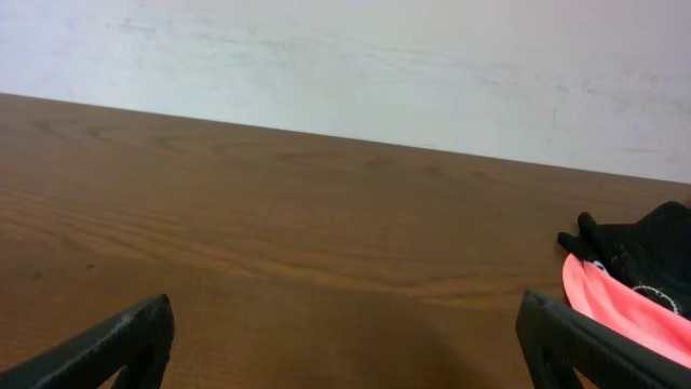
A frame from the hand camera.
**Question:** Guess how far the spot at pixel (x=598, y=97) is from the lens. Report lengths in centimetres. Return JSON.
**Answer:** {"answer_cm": 53.9}

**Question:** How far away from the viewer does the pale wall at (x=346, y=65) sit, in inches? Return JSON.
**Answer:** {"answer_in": 21.8}

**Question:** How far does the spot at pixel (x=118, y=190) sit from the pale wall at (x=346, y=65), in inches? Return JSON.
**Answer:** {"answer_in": 14.4}

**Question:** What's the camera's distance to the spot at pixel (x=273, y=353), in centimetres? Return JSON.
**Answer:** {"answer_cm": 25.8}

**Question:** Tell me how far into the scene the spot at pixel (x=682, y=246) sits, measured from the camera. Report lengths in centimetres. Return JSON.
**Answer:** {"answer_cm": 41.2}

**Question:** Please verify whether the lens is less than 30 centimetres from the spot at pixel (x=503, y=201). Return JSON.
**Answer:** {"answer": false}

